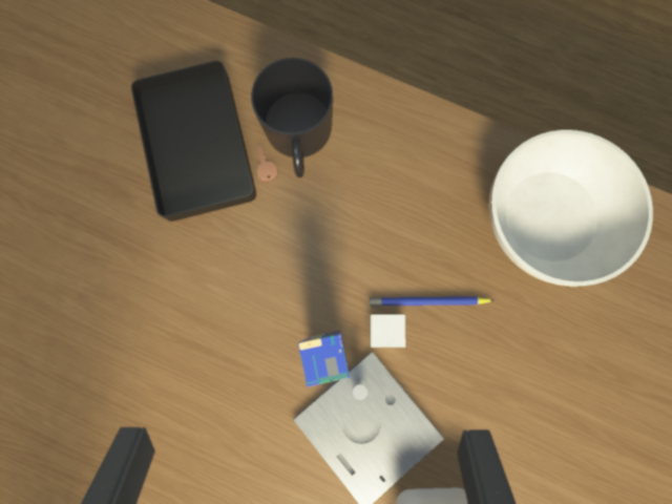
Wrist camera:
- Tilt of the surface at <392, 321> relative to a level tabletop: 0 deg
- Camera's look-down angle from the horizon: 82 deg
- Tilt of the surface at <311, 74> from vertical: 1 deg
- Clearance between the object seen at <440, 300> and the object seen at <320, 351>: 2 in
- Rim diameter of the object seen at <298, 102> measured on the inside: 3 in
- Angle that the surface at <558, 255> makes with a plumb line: 88 deg
